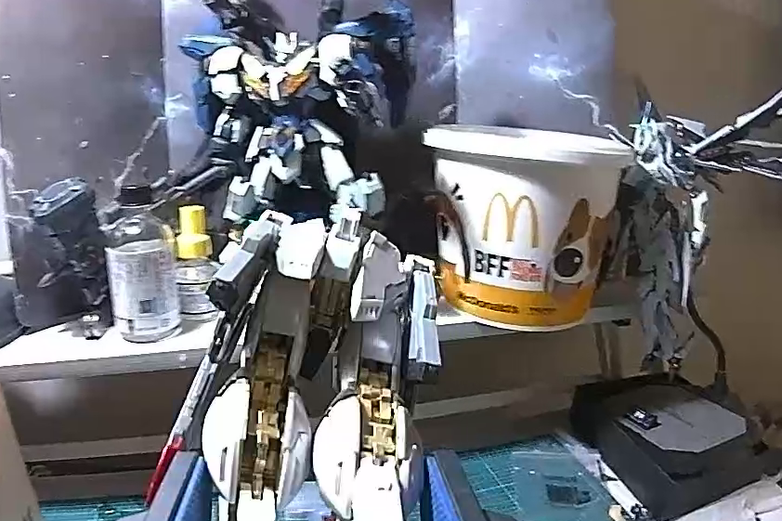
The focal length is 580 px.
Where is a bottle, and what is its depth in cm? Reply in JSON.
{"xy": [141, 246], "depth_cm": 39.0}
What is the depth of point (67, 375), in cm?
38.6
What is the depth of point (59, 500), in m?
0.45
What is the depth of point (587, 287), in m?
0.42
